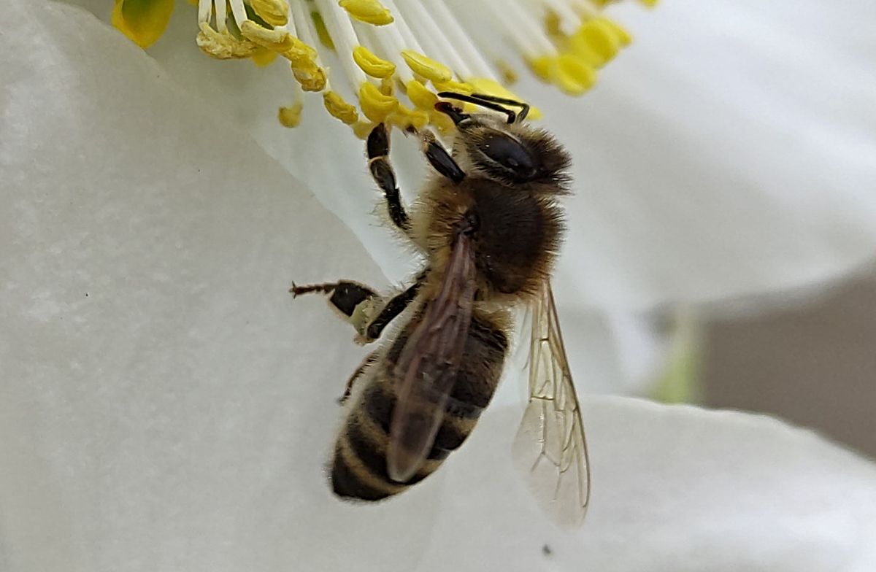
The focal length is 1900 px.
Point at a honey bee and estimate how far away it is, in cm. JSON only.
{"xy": [465, 313], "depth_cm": 5.4}
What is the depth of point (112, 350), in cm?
5.3
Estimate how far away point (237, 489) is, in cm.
5.6
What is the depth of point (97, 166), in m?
0.052
